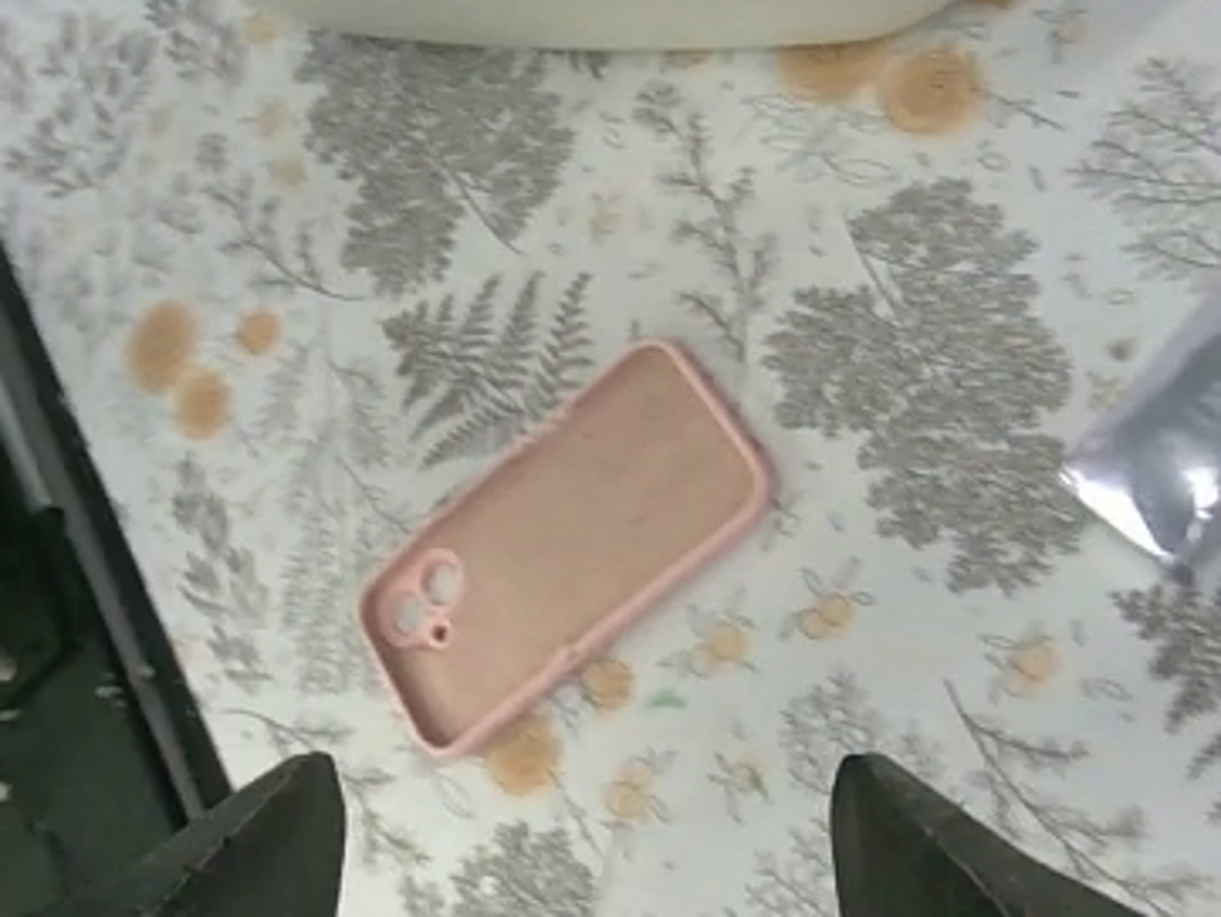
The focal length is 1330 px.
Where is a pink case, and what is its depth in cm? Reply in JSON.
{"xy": [640, 478], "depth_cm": 43.8}
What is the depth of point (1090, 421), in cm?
37.5
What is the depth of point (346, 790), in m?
0.483
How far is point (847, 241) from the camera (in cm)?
41.9
